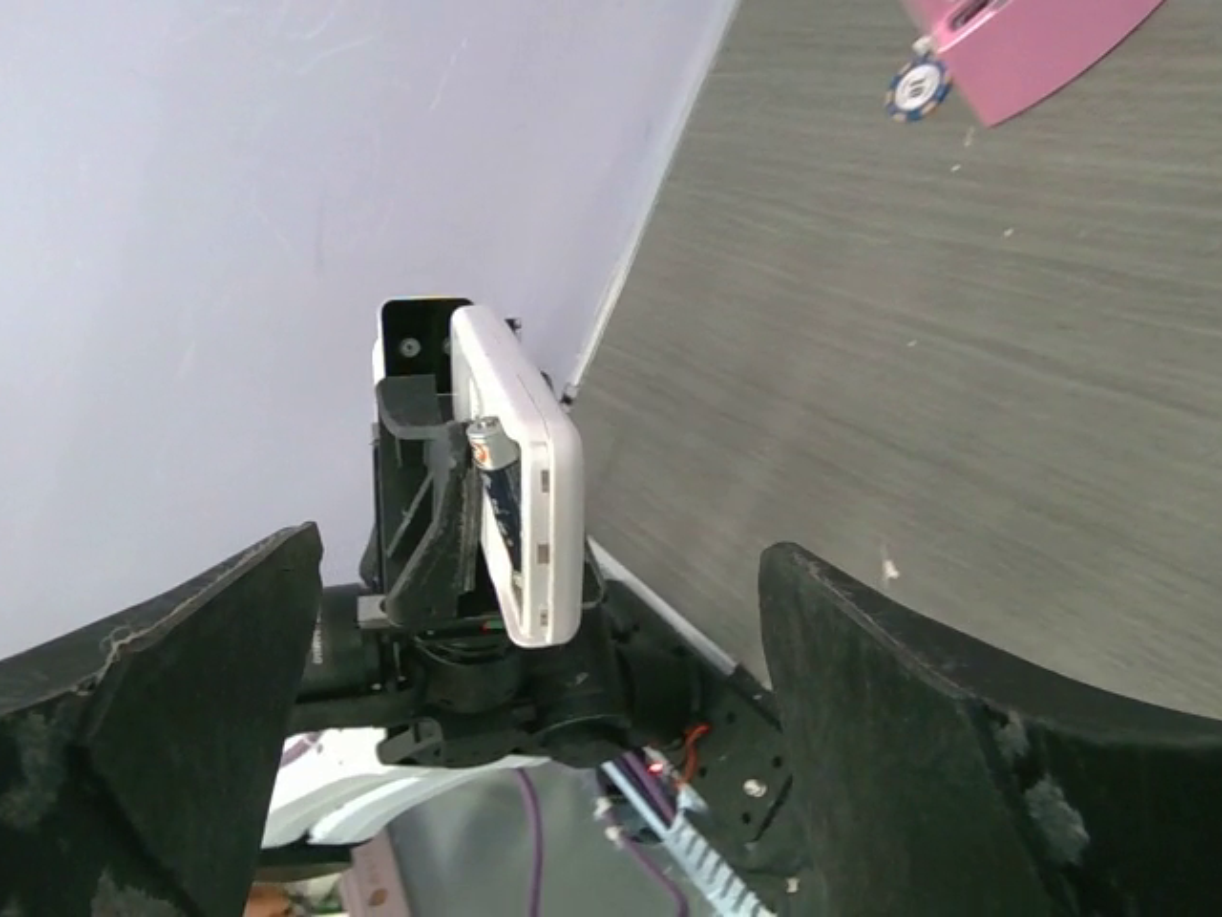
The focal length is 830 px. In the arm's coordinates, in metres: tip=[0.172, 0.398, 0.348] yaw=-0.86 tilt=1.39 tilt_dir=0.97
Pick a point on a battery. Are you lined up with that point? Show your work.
Battery: at (495, 449)
Spot straight below the gripper: (1200, 682)
Error right in the image ≈ -0.021 m
Error up in the image ≈ 0.028 m
Image right, in the arm's axes = (cos(yaw), sin(yaw)) = (cos(-0.86), sin(-0.86)) = (0.652, -0.758)
Image up, in the arm's axes = (-sin(yaw), cos(yaw)) = (0.758, 0.652)
Move = error right · image right + error up · image up = -0.021 · (0.652, -0.758) + 0.028 · (0.758, 0.652) = (0.008, 0.034) m
New position = tip + move = (0.172, 0.398) + (0.008, 0.034) = (0.180, 0.432) m
Length of the move = √(0.008² + 0.034²) = 0.035 m
Lined up (within 0.02 m)? 0.035 ≥ 0.02, so no
